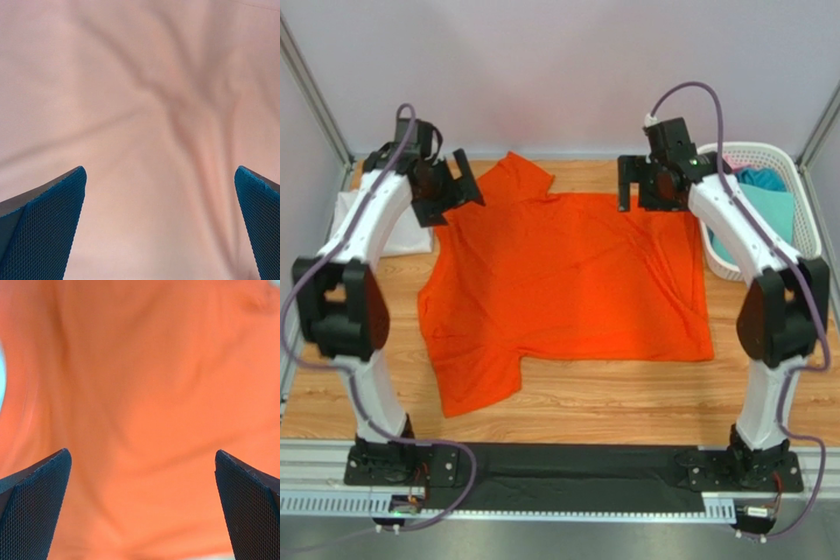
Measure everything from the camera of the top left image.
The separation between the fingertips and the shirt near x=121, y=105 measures 15.7 centimeters.
